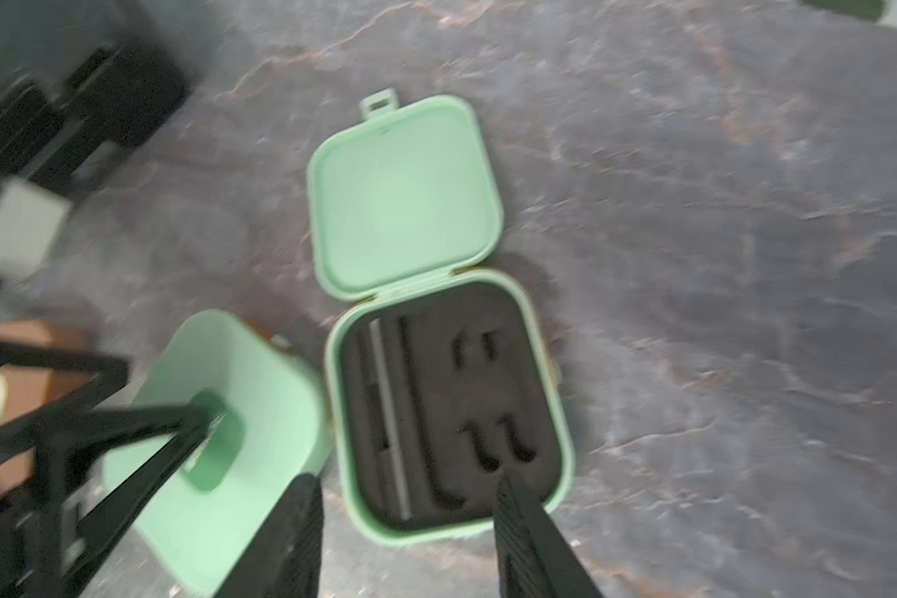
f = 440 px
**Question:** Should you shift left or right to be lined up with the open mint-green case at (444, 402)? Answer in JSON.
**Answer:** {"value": "right"}

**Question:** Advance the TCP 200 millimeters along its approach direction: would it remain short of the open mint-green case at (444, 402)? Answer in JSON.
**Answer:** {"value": false}

